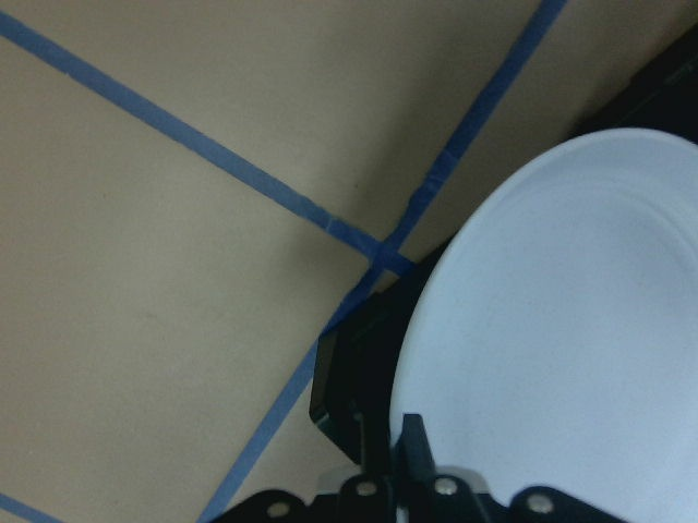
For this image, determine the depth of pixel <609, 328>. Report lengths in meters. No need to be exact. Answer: Approximately 0.20 meters.
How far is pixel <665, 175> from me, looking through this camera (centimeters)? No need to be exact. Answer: Depth: 18 centimeters.
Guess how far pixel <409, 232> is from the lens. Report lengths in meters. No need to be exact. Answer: About 0.25 meters.
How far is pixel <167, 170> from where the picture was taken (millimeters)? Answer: Depth: 238 millimeters.
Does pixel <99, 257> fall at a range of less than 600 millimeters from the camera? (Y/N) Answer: Y.
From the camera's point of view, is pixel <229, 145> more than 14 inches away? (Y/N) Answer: N.
